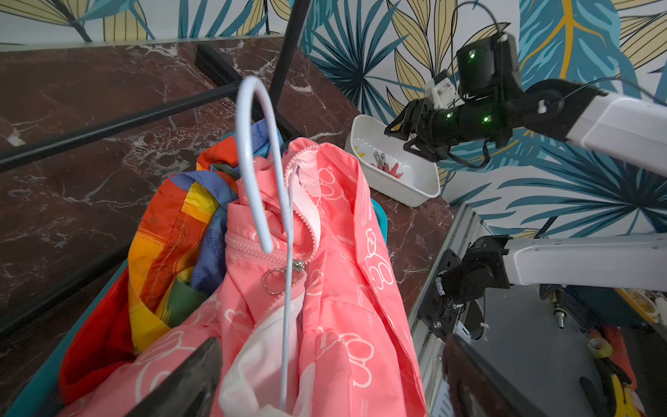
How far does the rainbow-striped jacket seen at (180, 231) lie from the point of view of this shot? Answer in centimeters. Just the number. 22.6
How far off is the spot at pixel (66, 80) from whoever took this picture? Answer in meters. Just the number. 0.375
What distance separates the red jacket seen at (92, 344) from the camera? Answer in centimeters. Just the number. 17.6
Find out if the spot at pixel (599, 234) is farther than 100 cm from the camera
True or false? false
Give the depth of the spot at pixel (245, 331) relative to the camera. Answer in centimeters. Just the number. 18.6
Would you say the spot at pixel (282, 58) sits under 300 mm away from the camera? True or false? false
